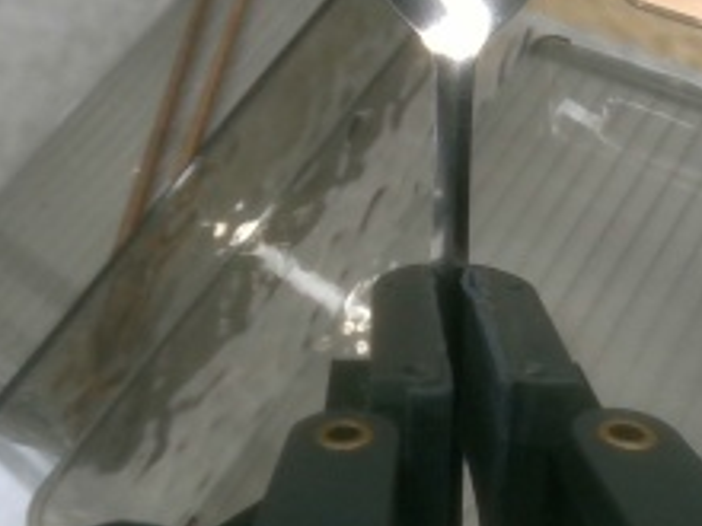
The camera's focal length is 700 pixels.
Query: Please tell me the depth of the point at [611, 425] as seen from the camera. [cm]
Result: 6.9
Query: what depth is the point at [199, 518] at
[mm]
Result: 240
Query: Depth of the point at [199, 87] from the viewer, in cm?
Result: 33.6
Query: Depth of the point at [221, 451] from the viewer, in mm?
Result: 243
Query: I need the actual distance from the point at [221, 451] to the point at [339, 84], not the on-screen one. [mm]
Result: 139
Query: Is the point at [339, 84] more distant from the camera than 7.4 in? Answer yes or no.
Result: Yes
